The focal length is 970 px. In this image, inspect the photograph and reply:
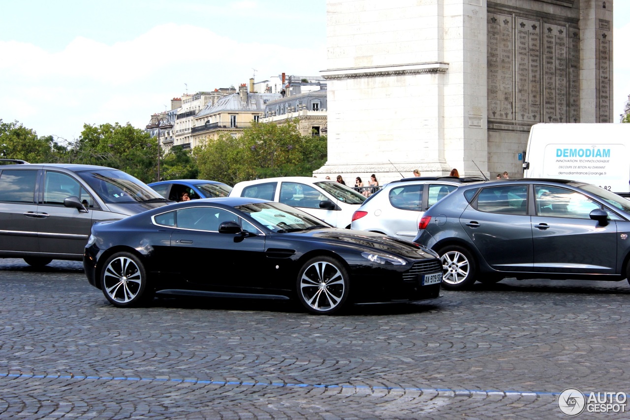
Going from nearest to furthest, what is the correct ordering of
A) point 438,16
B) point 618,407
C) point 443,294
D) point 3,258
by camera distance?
point 618,407, point 443,294, point 3,258, point 438,16

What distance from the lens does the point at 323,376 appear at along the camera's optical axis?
672 centimetres

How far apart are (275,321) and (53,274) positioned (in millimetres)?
6674

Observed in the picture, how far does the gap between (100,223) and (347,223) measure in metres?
5.78

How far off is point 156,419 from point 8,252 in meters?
9.81

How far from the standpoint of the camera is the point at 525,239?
11.8m

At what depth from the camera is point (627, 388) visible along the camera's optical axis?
6.16m

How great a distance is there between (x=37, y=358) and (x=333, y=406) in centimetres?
292

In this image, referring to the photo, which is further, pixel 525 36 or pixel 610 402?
pixel 525 36

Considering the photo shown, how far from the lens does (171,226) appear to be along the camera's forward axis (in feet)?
35.2

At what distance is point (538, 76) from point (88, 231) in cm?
1896

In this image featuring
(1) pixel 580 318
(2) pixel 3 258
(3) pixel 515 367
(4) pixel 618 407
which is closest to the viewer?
(4) pixel 618 407

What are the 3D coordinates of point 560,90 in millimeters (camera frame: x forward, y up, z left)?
(30453, 3769, -7748)

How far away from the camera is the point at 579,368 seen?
6855 mm

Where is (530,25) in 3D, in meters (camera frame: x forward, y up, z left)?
(29.41, 5.60, -6.57)

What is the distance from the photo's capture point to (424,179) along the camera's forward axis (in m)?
14.9

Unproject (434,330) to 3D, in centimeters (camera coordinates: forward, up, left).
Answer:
(882, -110, -109)

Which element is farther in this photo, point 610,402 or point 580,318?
point 580,318

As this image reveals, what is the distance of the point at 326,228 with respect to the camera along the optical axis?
10898mm

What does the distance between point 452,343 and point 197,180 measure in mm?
13504

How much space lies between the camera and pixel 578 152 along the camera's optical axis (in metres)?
19.2

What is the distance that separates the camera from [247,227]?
10414 mm

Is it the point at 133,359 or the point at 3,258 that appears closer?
the point at 133,359
